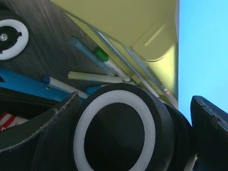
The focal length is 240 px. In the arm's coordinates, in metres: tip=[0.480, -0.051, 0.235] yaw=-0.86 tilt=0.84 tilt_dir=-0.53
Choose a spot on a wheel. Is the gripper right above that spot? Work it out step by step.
Wheel: pixel (115, 138)
Spot straight below the gripper: (13, 19)
Offset right in the picture ≈ -0.037 m (measured in the arm's xy plane; from this camera angle, the point appears right of the landing spot)
Offset up in the picture ≈ 0.016 m (measured in the arm's xy plane; from this camera angle, the point appears below the landing spot)
Picture right, in the arm's axes = (cos(yaw), sin(yaw)) = (cos(-0.86), sin(-0.86)) = (0.652, -0.758)
Picture up, in the arm's axes = (-sin(yaw), cos(yaw)) = (0.758, 0.652)
Move = offset right × picture right + offset up × picture up = -0.037 × (0.652, -0.758) + 0.016 × (0.758, 0.652) = (-0.012, 0.038) m
New position = tip + move = (0.480, -0.051) + (-0.012, 0.038) = (0.468, -0.013) m
Length of the move = √((-0.012)² + 0.038²) = 0.040 m
Lined up (within 0.02 m)? 0.040 ≥ 0.02, so no
